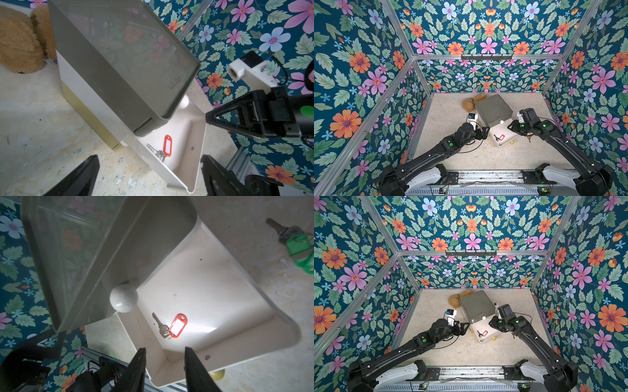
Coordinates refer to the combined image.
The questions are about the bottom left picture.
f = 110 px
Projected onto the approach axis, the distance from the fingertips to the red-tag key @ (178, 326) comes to 9.1 centimeters.
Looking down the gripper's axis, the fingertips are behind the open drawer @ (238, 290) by 7.2 centimeters.
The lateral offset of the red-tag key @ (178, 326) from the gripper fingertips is 2.9 centimeters right.
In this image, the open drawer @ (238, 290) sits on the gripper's right.
